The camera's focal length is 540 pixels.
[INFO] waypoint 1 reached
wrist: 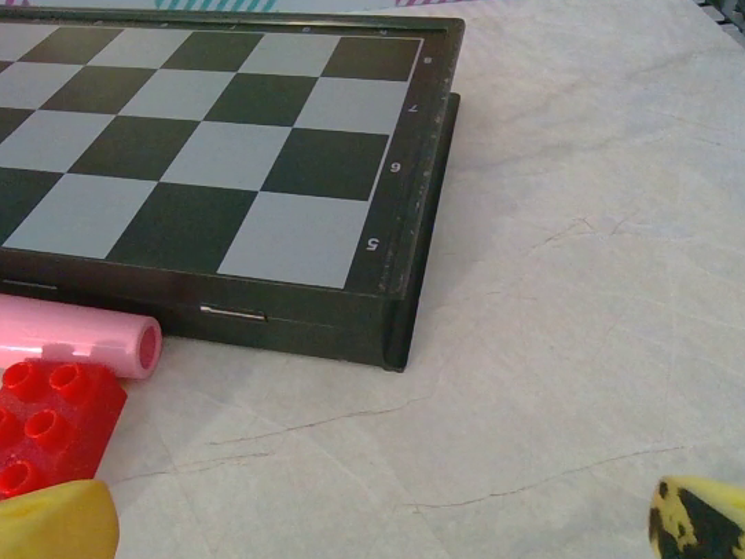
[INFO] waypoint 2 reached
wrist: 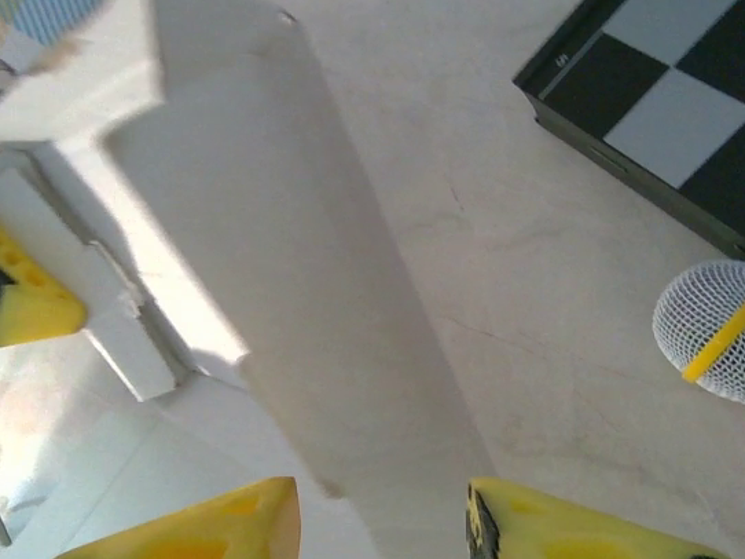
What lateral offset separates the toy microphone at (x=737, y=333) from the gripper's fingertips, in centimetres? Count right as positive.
12.5

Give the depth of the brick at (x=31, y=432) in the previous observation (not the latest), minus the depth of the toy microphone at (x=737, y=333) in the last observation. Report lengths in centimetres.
-3.3

